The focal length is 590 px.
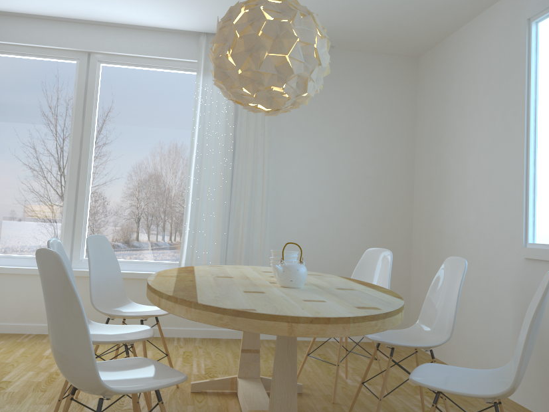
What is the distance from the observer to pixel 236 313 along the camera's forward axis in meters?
2.00

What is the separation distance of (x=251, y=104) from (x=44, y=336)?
10.0ft

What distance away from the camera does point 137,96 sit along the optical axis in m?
5.30

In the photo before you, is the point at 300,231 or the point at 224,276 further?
the point at 300,231

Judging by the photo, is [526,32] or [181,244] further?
[181,244]

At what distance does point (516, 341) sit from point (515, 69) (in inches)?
69.6

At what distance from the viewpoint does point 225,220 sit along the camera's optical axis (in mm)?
5176

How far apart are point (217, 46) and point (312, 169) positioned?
2607 millimetres

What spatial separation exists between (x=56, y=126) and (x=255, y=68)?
3.04 meters

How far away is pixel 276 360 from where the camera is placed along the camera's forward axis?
2.37 meters

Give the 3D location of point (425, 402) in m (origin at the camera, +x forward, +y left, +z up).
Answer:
(3.62, -0.91, -1.18)

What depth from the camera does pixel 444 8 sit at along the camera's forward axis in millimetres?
4303

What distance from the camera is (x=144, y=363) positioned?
2.28 metres

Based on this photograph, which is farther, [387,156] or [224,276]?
[387,156]

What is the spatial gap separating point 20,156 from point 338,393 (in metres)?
3.38

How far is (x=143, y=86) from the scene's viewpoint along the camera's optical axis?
209 inches

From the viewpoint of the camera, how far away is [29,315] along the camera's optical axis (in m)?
5.04

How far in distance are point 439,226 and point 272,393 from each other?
2.99 meters

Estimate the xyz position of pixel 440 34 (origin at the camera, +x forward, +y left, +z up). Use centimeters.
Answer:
(490, -142, 145)

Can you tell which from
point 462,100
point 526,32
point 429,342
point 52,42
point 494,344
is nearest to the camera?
point 429,342

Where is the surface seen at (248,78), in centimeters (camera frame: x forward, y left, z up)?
(284, 12, 62)

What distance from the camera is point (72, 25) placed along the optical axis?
16.9 ft

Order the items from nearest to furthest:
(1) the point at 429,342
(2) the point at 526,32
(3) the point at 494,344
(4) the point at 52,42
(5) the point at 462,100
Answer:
(1) the point at 429,342 → (2) the point at 526,32 → (3) the point at 494,344 → (5) the point at 462,100 → (4) the point at 52,42
